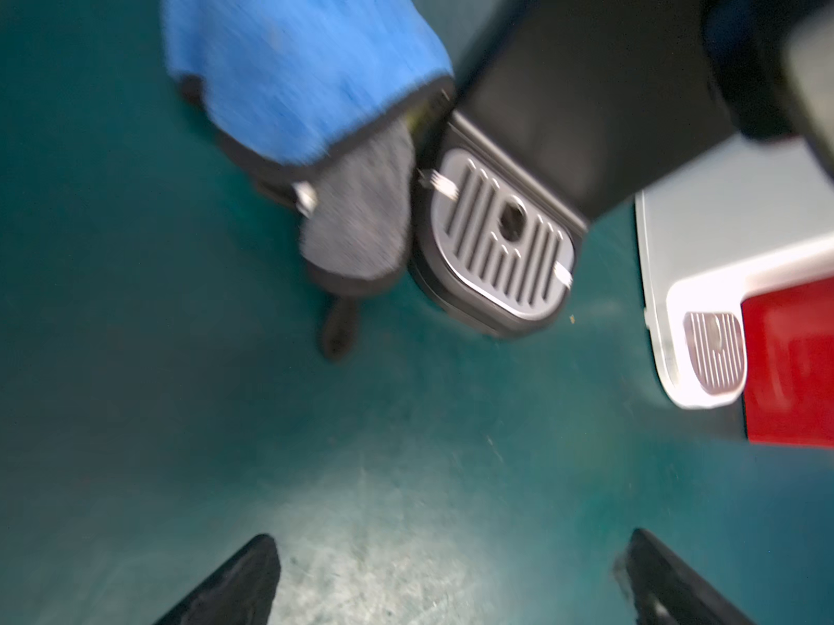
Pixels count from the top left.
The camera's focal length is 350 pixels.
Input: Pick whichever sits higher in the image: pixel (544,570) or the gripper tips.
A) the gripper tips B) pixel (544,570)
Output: A
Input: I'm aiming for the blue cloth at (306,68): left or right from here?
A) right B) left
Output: B
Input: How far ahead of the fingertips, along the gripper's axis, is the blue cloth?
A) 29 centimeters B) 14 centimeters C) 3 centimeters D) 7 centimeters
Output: D
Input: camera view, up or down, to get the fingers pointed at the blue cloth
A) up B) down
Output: A
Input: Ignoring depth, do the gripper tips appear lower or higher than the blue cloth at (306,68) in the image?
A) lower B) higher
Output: A
